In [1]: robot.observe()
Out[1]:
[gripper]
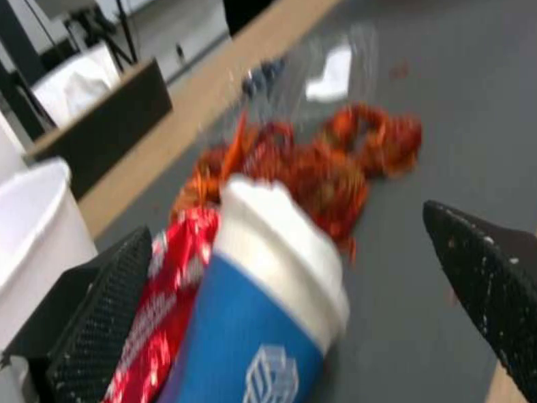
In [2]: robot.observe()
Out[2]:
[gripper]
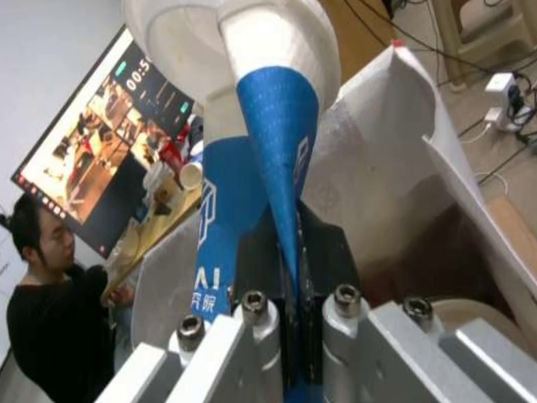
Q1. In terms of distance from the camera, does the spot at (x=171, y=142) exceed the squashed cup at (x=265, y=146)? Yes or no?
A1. yes

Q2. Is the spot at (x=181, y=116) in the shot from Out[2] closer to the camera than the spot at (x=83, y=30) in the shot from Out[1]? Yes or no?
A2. yes

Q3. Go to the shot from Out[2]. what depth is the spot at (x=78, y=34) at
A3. 3.416 metres

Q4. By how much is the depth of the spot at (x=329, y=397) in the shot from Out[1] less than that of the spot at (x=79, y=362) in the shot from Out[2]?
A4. 1.217 metres

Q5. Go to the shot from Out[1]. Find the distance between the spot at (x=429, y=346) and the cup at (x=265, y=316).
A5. 0.093 metres

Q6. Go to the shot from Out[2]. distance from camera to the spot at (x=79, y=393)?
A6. 1.434 metres

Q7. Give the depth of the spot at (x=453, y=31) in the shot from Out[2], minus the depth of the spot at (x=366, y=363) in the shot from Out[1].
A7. 1.285 metres

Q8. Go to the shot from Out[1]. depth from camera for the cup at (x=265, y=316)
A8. 0.143 metres

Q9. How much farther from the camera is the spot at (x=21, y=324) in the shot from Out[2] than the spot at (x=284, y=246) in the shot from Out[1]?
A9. 1.135 metres

